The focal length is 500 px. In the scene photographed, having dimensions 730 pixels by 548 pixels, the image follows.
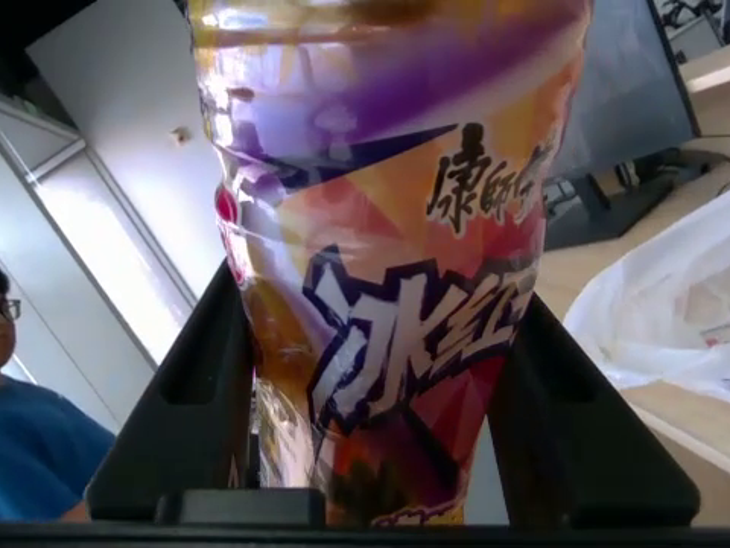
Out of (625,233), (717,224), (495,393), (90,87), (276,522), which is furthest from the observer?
(90,87)

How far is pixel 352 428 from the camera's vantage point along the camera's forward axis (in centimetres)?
8.9

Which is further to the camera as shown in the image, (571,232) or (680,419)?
(571,232)

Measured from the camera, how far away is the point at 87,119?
130.66 inches

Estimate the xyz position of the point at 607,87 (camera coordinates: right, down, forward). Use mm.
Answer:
(390, -300, 831)

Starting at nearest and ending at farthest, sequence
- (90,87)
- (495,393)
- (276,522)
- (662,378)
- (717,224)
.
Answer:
(276,522) → (495,393) → (662,378) → (717,224) → (90,87)

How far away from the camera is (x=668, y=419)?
45.5cm

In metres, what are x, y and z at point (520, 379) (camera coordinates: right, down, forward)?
(0.027, 0.019, 0.089)

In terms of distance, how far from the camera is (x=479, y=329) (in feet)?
0.278

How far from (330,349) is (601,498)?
4.3 centimetres

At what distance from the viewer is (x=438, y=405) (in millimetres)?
90

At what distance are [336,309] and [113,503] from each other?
0.040 m

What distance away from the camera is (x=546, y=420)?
8.0 centimetres

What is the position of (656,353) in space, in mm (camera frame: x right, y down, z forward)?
(280, 77, 501)

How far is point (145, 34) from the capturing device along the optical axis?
3243 millimetres

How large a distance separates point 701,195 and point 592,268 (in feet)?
0.672

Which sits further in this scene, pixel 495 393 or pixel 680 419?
pixel 680 419

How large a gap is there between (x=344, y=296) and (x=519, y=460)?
0.044 meters

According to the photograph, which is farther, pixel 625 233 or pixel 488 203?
pixel 625 233

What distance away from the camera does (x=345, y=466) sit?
94mm

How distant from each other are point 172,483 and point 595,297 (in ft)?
1.824

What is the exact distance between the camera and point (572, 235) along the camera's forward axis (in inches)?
39.97

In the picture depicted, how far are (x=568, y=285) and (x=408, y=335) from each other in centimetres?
82.8
